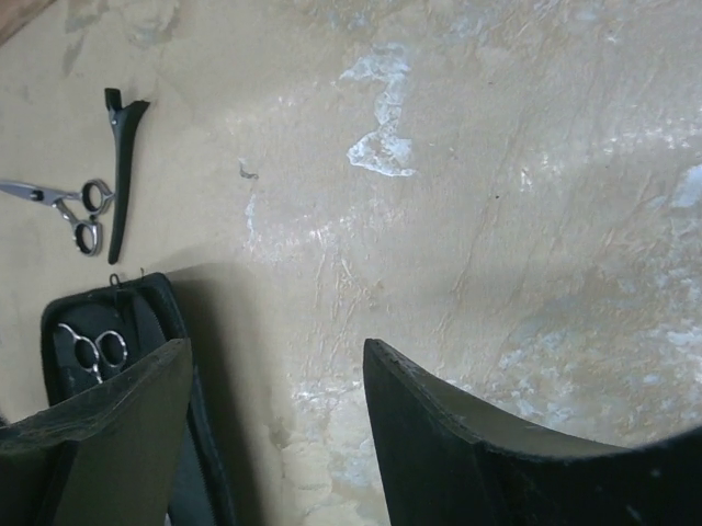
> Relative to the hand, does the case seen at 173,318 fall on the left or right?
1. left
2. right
1. left
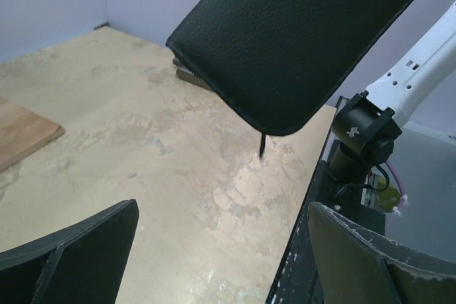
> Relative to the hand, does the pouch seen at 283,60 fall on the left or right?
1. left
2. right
2. right
